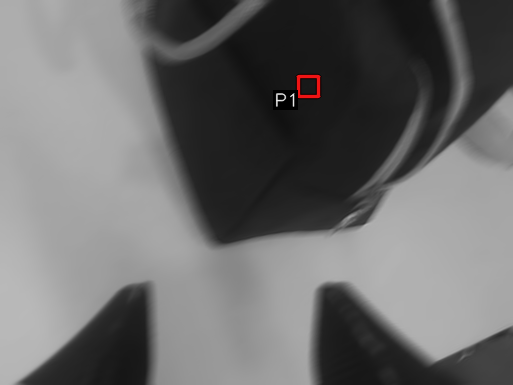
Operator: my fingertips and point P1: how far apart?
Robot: 177 mm in a straight line.
